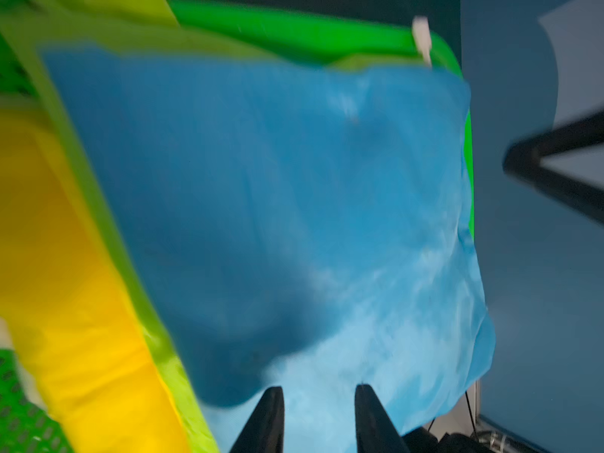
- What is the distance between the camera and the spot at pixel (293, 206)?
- Approx. 99 millimetres
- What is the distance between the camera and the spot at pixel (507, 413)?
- Approx. 548 millimetres
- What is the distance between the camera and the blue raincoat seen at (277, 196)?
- Approx. 96 millimetres
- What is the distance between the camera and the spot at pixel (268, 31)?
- Approx. 108 millimetres
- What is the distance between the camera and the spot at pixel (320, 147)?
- Approx. 104 millimetres
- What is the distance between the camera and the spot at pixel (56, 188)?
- Approx. 117 millimetres
